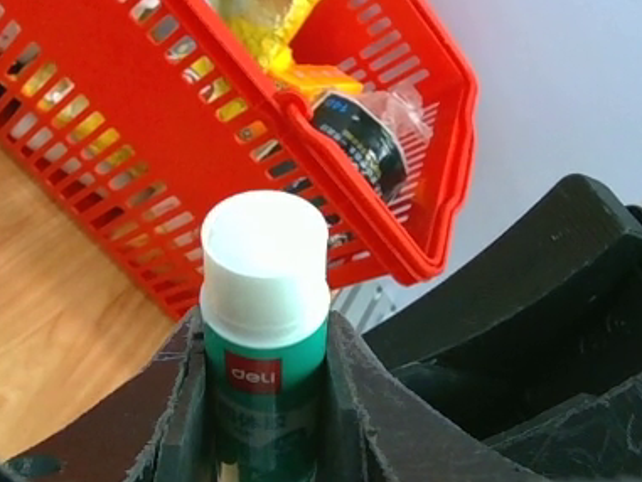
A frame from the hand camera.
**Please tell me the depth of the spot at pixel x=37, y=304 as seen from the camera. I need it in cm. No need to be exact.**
52 cm

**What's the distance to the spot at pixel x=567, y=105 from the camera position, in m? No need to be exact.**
0.71 m

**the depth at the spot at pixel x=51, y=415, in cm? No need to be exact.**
49 cm

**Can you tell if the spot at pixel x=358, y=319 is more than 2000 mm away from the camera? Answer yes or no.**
no

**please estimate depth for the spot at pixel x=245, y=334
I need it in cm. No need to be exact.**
10 cm

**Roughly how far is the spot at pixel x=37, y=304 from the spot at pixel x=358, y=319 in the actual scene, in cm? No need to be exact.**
40 cm

